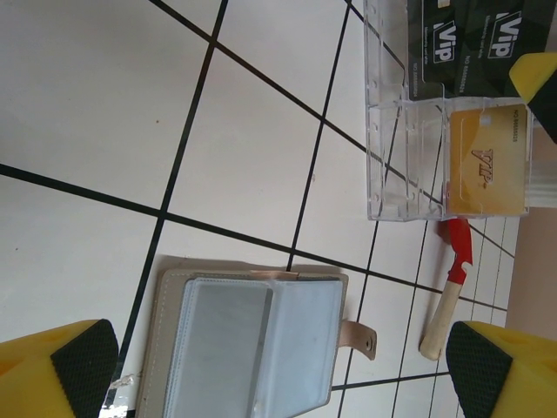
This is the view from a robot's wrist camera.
the spot at (62, 216) or the card holder located at (247, 344) in front:
spot at (62, 216)
camera proximity the spot at (244, 211) vs the spot at (131, 83):
spot at (131, 83)
camera range to the spot at (488, 137) (millimetres):
284
